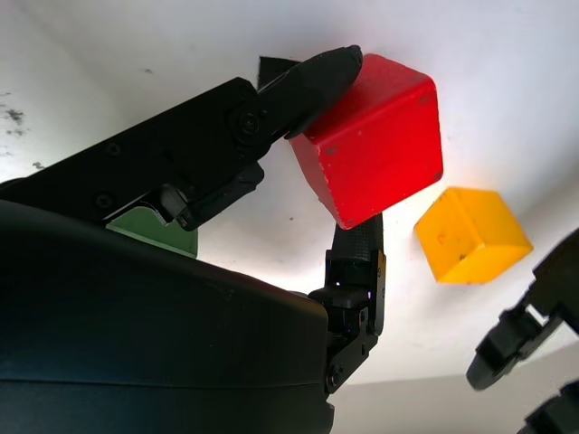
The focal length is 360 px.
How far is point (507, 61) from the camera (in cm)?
17.2
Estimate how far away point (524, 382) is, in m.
0.873
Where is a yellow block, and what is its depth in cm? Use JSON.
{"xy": [471, 237], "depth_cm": 21.8}
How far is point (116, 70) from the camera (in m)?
0.147
